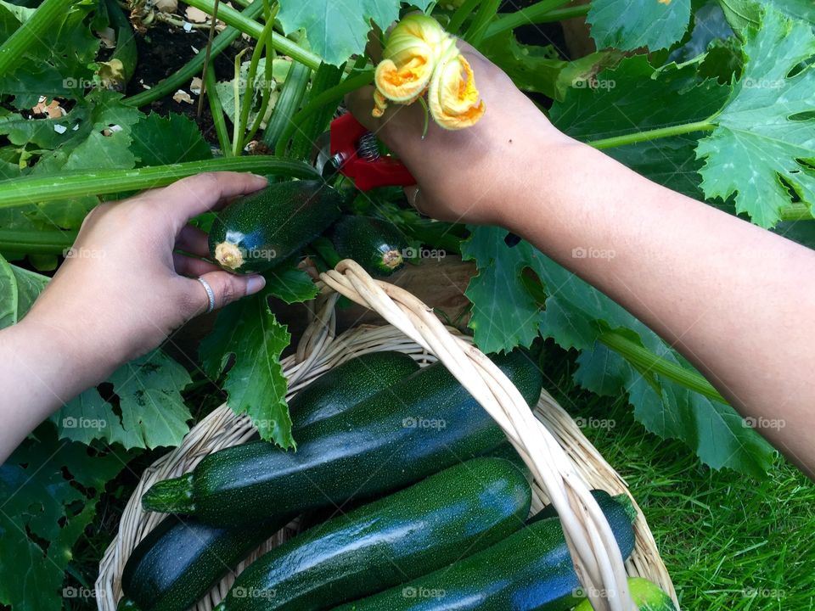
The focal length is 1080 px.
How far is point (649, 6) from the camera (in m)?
0.66
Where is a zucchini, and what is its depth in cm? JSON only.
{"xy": [349, 452], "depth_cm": 71.7}
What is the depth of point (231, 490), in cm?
70.7
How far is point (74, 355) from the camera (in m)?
0.62
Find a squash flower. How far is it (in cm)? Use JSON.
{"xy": [427, 73], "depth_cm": 58.4}
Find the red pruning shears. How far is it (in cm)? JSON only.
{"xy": [358, 156], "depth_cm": 71.5}
